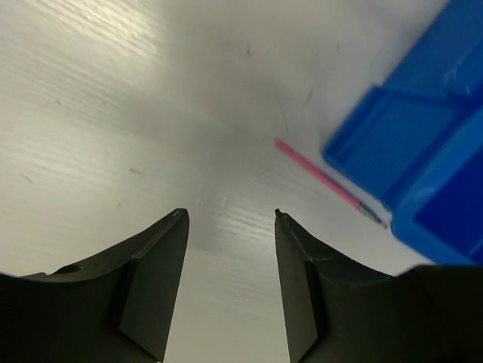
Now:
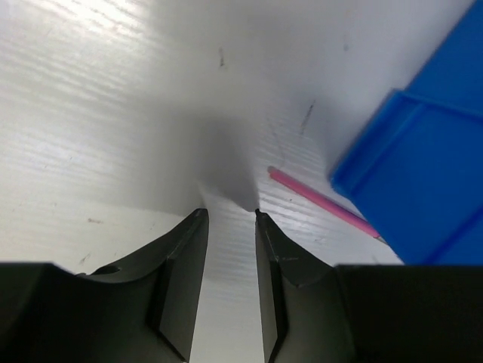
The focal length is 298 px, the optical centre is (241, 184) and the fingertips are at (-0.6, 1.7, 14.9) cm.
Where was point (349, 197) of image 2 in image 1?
[338, 168]
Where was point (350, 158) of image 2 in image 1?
[339, 136]
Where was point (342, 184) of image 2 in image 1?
[332, 157]
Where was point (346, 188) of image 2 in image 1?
[335, 160]
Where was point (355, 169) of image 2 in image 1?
[342, 144]
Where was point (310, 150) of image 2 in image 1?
[308, 126]
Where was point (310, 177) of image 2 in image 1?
[307, 148]
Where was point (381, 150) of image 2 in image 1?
[362, 127]
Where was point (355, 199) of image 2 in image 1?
[342, 169]
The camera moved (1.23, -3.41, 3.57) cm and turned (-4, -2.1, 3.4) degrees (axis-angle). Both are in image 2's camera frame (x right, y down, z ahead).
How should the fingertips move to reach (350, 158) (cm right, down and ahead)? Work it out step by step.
Same point in image 1: (339, 136)
Lens distortion: small
Corrected for the turn = (339, 136) rotated by (4, 2.1, -3.4) degrees = (349, 107)
Parallax in y = 107 - 158 = -51 px
Pixels from centre = 107 - 184 = -77 px
Depth = (focal length × move down - pixels from centre × move ahead) / parallax = (298 × (-3.41) - (-77) × 3.57) / (-51) = (-1016.18 - (-274.89)) / (-51) = -741.29 / (-51) = 14.5 cm
Right of the camera = (x - centre x) × depth / focal length = (350 - 241) × 14.5 / 298 = 5.3 cm
Down from the camera = (y - centre y) × depth / focal length = (158 - 184) × 14.5 / 298 = -1.3 cm
Offset = (right, down, depth) - fingertips = (5.3, -1.3, 14.5) - (-0.6, 1.7, 14.9) = (5.9, -3.0, -0.4) cm
Between the fingers? no
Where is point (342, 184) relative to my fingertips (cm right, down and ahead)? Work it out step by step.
Same point in image 1: (332, 157)
Lens distortion: small
Corrected for the turn = (332, 157) rotated by (4, 2.1, -3.4) degrees = (343, 130)
Parallax in y = 130 - 184 = -54 px
Pixels from centre = 130 - 184 = -54 px
Depth = (focal length × move down - pixels from centre × move ahead) / parallax = (298 × (-3.41) - (-54) × 3.57) / (-54) = (-1016.18 - (-192.78)) / (-54) = -823.4 / (-54) = 15.2 cm
Right of the camera = (x - centre x) × depth / focal length = (342 - 241) × 15.2 / 298 = 5.2 cm
Down from the camera = (y - centre y) × depth / focal length = (184 - 184) × 15.2 / 298 = 0.0 cm
Offset = (right, down, depth) - fingertips = (5.2, 0.0, 15.2) - (-0.6, 1.7, 14.9) = (5.8, -1.7, 0.3) cm
Between the fingers? no
